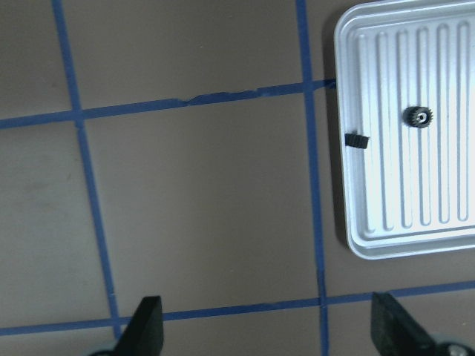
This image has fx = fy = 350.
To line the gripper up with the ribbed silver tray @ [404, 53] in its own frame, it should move 0.153 m right and 0.160 m up.
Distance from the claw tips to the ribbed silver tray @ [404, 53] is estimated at 0.300 m.
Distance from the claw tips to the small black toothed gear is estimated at 0.284 m.
